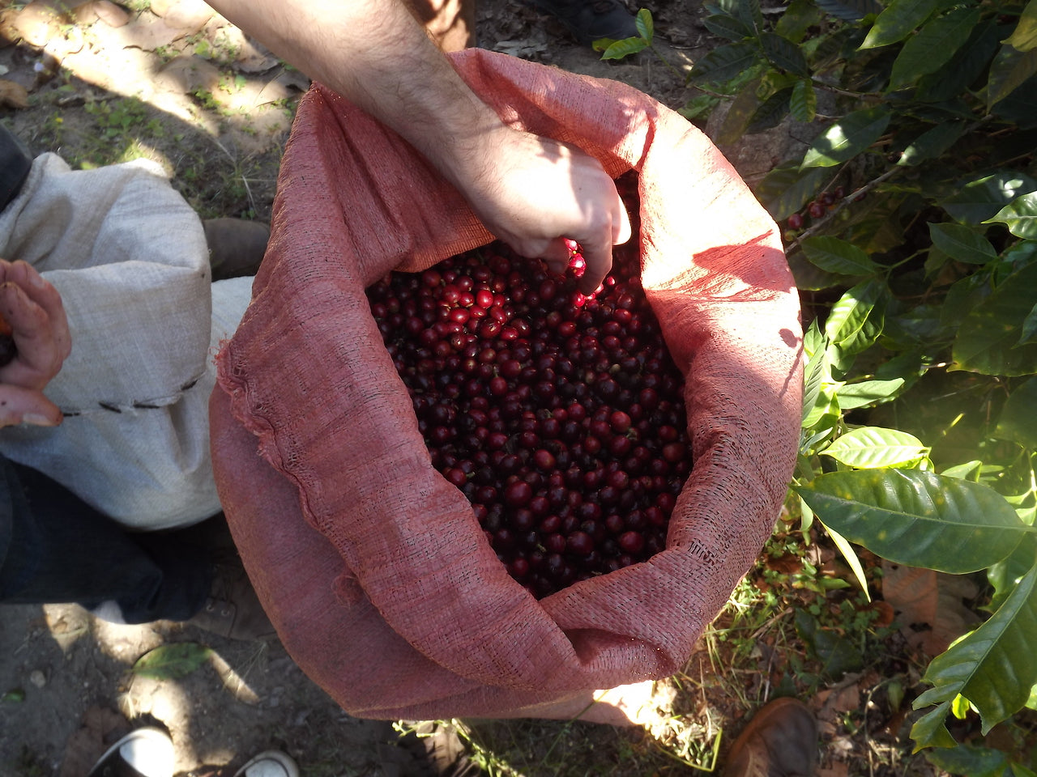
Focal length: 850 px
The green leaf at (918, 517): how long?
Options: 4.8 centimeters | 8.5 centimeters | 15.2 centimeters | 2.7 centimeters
15.2 centimeters
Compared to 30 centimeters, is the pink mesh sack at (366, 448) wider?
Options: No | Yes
Yes
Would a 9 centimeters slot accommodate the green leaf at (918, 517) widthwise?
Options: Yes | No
Yes
